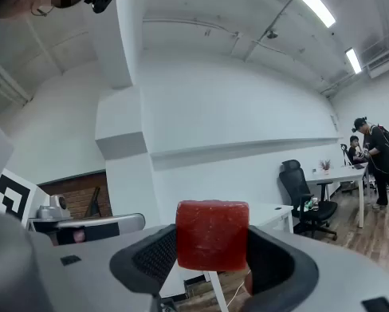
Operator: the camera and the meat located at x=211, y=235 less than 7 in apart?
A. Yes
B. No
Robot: A
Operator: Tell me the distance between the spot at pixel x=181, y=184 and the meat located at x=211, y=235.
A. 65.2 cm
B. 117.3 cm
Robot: B
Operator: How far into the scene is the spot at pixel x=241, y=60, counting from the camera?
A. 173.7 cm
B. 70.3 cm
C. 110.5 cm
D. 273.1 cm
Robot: A
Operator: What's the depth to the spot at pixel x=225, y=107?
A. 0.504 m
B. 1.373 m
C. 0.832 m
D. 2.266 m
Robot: B
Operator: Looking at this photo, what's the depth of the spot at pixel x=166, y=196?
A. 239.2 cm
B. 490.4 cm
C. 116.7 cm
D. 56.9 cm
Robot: C
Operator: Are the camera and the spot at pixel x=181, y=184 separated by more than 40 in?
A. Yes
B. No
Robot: A
